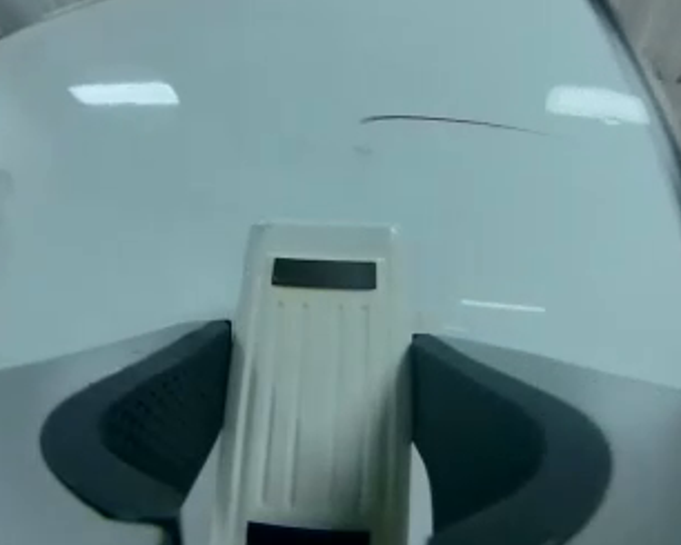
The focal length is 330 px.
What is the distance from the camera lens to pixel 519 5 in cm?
16.6

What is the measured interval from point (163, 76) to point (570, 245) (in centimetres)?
27.5

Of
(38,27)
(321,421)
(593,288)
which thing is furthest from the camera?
(38,27)

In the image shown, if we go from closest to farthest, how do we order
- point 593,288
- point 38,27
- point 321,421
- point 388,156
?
point 321,421
point 593,288
point 388,156
point 38,27

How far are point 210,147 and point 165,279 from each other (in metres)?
0.077

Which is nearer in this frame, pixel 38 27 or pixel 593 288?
pixel 593 288

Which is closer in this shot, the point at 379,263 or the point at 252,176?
the point at 379,263

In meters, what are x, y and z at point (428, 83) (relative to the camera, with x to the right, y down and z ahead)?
(0.050, -0.101, 0.161)

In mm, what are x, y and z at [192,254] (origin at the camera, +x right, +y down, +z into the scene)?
(-71, -6, 156)

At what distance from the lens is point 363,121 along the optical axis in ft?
0.527

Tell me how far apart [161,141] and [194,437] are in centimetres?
17.0

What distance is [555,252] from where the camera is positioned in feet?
0.419

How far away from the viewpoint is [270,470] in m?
0.092

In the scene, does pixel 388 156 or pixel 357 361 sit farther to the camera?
pixel 388 156

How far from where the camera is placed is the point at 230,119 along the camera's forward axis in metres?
0.176

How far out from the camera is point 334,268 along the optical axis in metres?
0.105

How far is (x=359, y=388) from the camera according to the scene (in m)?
0.098

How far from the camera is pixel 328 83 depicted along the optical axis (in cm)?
17.2

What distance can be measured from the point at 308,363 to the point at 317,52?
0.183 metres

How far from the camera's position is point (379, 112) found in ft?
0.528

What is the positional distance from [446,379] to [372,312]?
28 mm

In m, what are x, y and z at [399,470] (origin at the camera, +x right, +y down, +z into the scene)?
(0.016, 0.056, 0.094)

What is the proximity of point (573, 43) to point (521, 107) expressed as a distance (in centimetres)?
7.6
